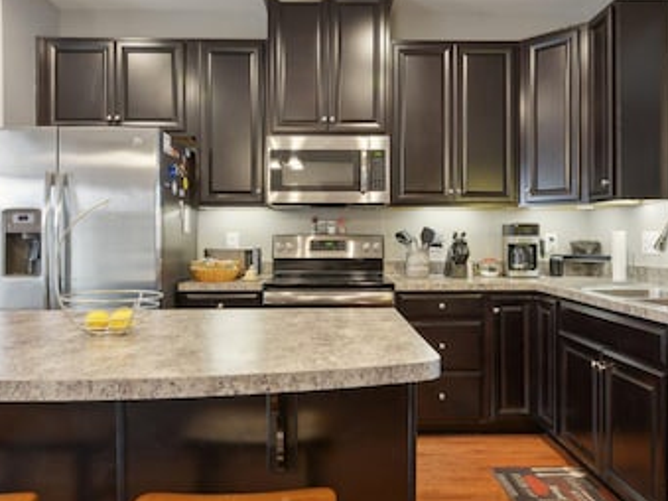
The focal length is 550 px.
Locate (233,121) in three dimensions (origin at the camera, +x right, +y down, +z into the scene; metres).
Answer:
(-0.68, -0.88, 3.66)

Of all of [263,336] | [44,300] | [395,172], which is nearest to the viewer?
[263,336]

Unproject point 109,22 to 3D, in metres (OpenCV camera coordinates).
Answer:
(-1.63, -1.65, 3.90)

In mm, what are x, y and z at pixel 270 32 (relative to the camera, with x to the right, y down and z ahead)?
(-405, -1405, 3474)

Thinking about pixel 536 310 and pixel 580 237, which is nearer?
pixel 536 310

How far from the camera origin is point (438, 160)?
12.1 feet

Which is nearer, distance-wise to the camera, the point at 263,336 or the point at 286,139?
the point at 263,336

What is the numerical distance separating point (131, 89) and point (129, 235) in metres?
1.19

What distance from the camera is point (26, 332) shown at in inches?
62.5

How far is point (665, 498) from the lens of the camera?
2.15 meters

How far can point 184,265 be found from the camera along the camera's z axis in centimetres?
350

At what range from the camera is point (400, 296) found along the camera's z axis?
338 centimetres

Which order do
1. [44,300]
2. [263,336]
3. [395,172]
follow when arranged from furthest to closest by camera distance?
[395,172]
[44,300]
[263,336]

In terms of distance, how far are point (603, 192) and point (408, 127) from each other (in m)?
1.27

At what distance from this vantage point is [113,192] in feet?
9.89

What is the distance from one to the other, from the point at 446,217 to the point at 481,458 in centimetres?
168

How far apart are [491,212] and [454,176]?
1.73ft

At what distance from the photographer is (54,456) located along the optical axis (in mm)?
1342

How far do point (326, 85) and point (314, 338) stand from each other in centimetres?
244

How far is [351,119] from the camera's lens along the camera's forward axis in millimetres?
3537

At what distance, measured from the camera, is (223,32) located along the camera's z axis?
12.9 ft

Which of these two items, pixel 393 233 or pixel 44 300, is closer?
pixel 44 300

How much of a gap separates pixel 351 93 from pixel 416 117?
48 centimetres
